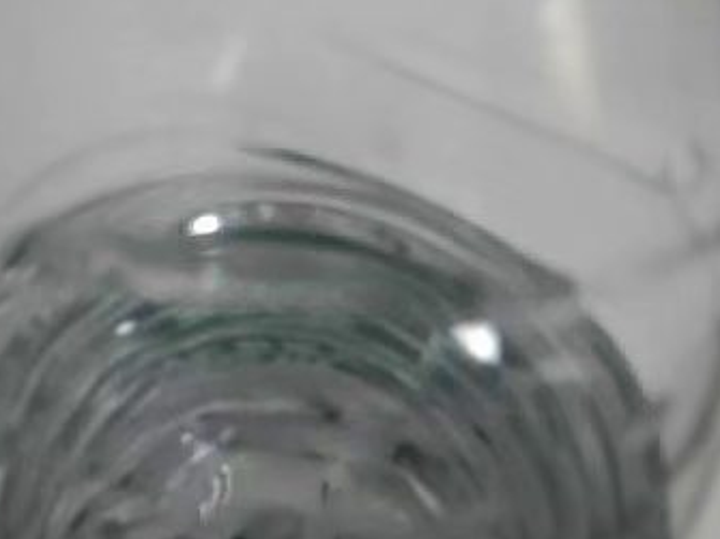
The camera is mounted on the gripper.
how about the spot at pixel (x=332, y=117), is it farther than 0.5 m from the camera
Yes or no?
no
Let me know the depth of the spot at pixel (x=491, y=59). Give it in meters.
0.280 m
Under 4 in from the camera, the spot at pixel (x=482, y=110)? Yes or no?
no
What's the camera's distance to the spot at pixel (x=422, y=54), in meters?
0.277 m
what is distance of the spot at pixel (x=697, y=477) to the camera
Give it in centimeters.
19.6 cm
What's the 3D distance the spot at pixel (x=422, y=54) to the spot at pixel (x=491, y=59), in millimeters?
18 mm
